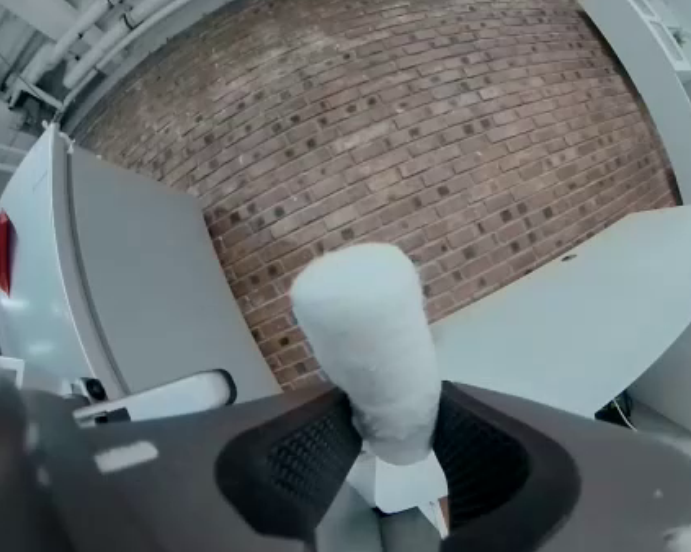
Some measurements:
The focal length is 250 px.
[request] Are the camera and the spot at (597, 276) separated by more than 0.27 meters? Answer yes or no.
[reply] Yes.
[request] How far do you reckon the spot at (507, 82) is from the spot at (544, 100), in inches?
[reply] Best guess: 7.3 inches.
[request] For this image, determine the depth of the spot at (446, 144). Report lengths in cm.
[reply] That's 75.5 centimeters.
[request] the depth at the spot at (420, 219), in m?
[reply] Roughly 0.792 meters from the viewpoint.
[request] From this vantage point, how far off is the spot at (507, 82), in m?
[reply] 0.686 meters.
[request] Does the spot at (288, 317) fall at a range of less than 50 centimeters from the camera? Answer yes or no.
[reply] No.
